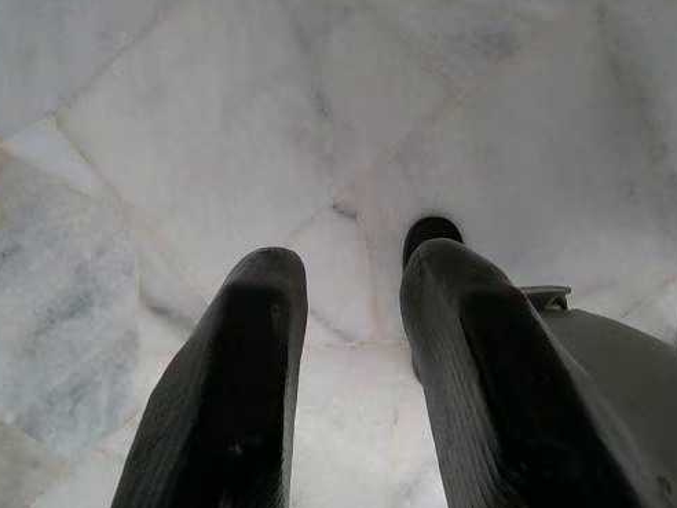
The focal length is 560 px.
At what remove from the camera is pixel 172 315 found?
2.300 ft

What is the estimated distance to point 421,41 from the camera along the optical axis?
0.649 meters

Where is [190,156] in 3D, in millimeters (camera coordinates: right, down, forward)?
(-183, -120, 685)

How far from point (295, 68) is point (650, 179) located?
16.72 inches

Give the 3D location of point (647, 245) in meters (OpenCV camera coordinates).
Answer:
(0.347, -0.010, 0.648)

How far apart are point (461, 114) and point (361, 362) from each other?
0.313 meters

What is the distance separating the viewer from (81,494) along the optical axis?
736mm

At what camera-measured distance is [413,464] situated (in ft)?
2.250

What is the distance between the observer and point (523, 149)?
2.126 ft

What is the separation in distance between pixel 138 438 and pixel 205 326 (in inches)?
0.66

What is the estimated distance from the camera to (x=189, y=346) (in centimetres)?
7.7

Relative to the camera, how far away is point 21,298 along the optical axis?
725mm

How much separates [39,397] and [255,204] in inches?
15.26

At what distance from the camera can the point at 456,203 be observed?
0.657 meters

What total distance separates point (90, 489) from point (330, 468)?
12.58 inches

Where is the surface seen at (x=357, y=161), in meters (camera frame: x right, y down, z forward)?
(0.021, -0.109, 0.663)

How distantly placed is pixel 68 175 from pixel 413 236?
0.443 m

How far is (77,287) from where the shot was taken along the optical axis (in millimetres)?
714
